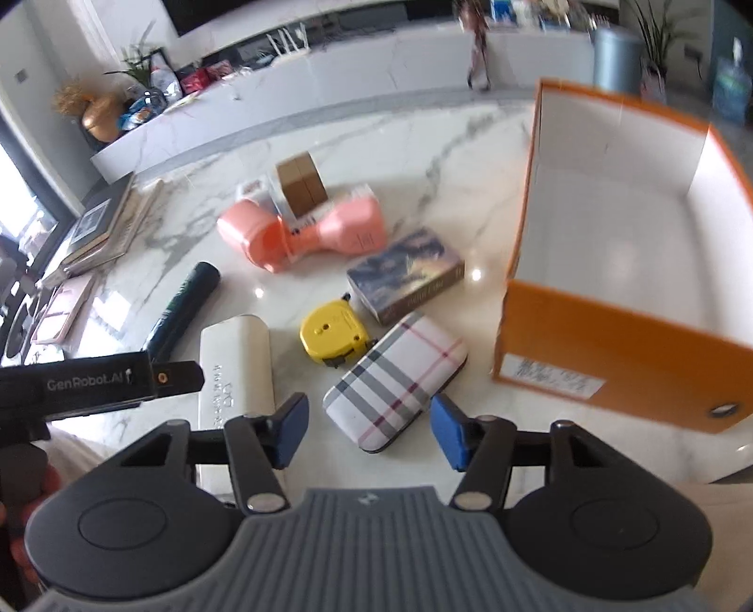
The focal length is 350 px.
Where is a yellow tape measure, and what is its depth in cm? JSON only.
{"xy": [334, 337], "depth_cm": 27.3}
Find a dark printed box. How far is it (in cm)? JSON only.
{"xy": [405, 273], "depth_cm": 28.8}
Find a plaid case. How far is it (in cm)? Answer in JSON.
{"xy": [396, 382], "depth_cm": 24.0}
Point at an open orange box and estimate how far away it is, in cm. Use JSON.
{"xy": [612, 330], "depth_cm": 14.5}
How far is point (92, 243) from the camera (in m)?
0.459
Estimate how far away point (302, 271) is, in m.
0.351
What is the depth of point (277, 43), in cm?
140.2
